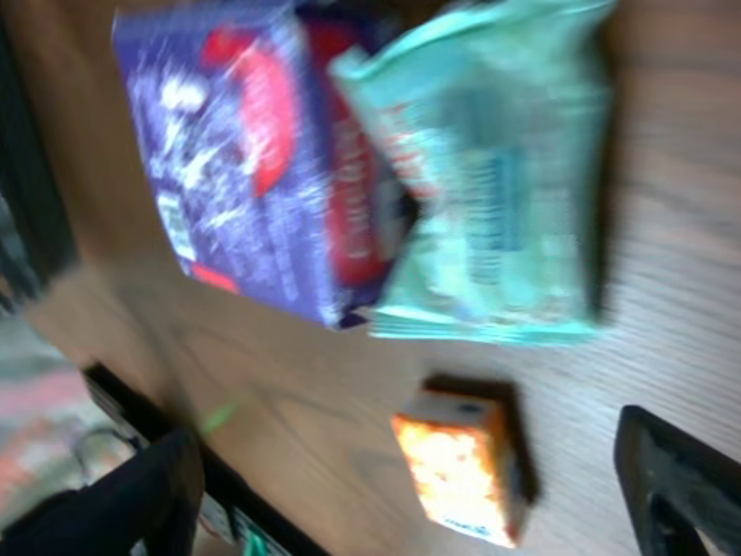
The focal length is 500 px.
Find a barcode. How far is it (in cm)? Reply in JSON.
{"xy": [169, 203], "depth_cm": 23.1}
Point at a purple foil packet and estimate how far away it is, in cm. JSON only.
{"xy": [278, 192], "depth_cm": 18.2}
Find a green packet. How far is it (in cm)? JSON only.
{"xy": [477, 98], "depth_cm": 13.9}
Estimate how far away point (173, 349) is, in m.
0.464
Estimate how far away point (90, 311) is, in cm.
56.5
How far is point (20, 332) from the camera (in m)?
0.919
